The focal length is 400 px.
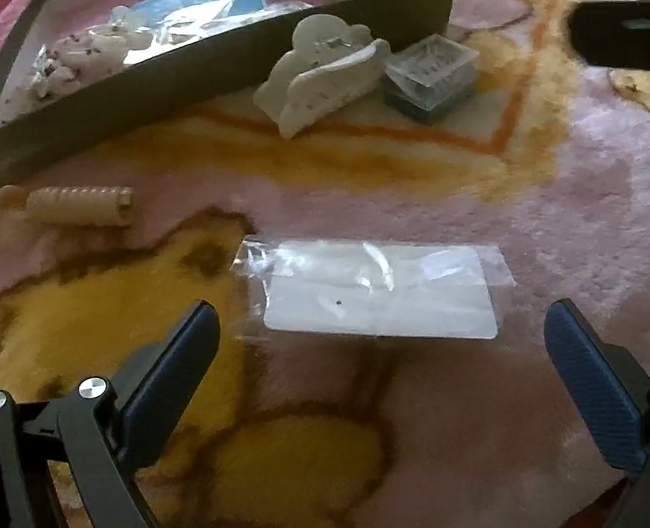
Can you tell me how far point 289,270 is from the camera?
4.93 inches

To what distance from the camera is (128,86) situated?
0.163 metres

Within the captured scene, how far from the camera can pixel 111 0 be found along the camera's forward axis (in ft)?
0.849

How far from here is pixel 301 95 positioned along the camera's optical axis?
161 millimetres

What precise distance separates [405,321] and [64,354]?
0.430 feet

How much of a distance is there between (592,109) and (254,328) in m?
0.202

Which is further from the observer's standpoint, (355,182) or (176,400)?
(355,182)

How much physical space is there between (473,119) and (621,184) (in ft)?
0.265

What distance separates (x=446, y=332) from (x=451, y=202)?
0.061m

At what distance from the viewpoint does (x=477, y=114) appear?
0.567 feet

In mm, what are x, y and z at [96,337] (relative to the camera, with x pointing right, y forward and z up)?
(-89, 137, -32)

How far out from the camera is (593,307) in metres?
0.131

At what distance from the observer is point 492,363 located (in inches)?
5.00

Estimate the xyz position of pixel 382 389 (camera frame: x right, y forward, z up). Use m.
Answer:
(0.018, 0.125, -0.041)

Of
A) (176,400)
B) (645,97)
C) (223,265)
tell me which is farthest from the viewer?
(645,97)

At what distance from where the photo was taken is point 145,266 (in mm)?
150

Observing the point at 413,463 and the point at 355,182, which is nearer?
the point at 413,463

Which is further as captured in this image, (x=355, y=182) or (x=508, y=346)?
(x=355, y=182)

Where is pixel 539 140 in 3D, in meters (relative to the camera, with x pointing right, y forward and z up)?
(0.101, 0.163, 0.056)

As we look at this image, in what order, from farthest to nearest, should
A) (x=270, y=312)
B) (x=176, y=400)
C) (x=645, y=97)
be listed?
(x=645, y=97), (x=270, y=312), (x=176, y=400)

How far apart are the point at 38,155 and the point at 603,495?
31.0cm

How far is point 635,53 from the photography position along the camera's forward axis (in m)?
0.066
